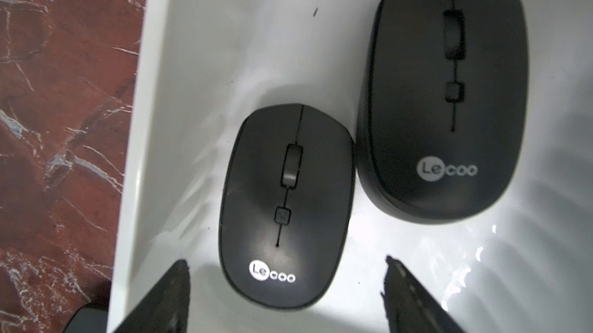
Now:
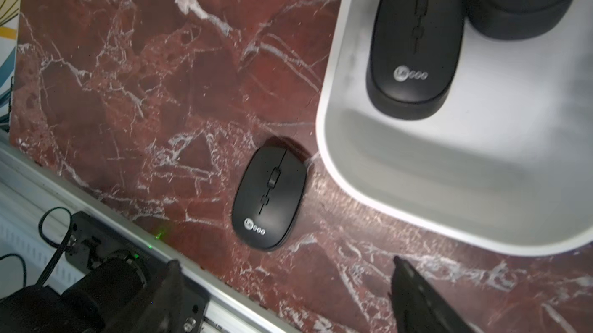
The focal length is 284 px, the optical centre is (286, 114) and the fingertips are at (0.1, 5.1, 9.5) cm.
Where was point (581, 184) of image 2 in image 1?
out of view
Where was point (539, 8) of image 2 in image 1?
[454, 212]
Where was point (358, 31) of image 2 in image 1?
[211, 172]
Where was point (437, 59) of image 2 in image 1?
[308, 262]
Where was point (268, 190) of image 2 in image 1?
out of view
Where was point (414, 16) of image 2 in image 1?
[279, 187]
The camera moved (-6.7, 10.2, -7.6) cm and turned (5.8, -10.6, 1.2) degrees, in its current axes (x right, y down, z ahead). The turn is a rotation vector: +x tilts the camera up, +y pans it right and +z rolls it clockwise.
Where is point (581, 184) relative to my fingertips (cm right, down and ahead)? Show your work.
In image 1: out of view, so can't triangulate
Depth ≈ 16.4 cm
Right of the camera ≈ 17.1 cm
Down from the camera ≈ 3.8 cm
Offset = (right, down, depth) − fingertips = (17.1, 3.8, 16.4) − (0.1, 5.1, 9.5) = (17.0, -1.3, 6.9) cm
Would the fingertips close on that exact spot? no
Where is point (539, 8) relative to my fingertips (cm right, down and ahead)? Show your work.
In image 1: (454, 212)
Lens distortion: small
Corrected for the turn = (454, 212) rotated by (-5.8, 10.6, -1.2) degrees = (548, 258)
Parallax in y = 258 − 8 = 250 px
Pixels from centre = 258 − 114 = 144 px
Depth = (focal length × move down − pixels from centre × move ahead) / parallax = (284 × 10.2 − 144 × (-7.6)) / 250 = (2896.8 − (-1094.4)) / 250 = 3991.2 / 250 = 16.0 cm
Right of the camera ≈ 14.3 cm
Down from the camera ≈ -5.6 cm
Offset = (right, down, depth) − fingertips = (14.3, -5.6, 16.0) − (0.1, 5.1, 9.5) = (14.2, -10.7, 6.5) cm
Would the fingertips close on that exact spot? no
